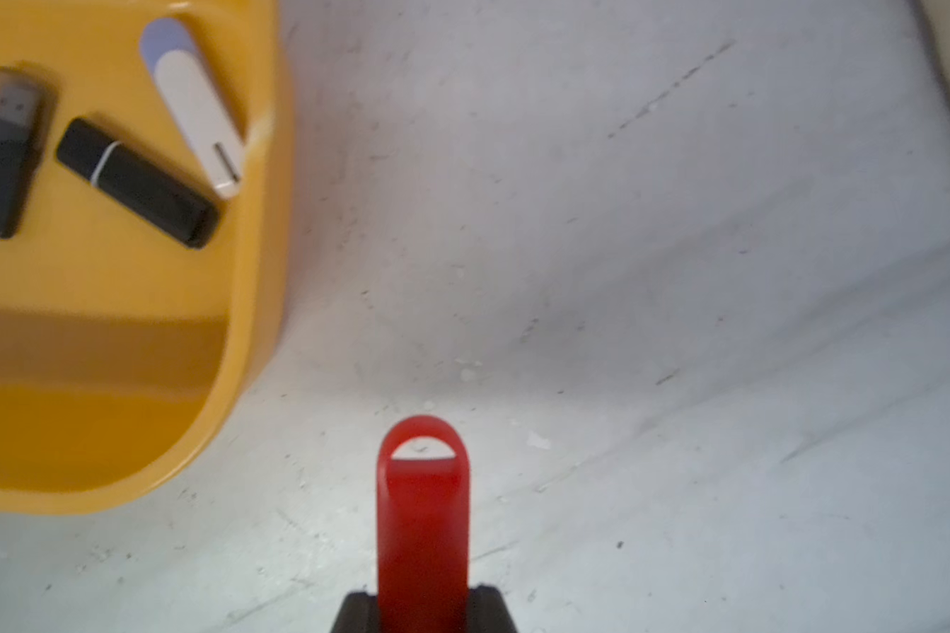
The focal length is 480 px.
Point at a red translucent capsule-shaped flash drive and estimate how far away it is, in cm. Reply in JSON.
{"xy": [423, 488], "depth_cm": 7.7}
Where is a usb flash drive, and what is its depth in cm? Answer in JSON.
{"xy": [3, 155], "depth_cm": 16.6}
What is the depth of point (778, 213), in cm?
17.7
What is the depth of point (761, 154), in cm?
17.5
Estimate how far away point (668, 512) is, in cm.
18.5
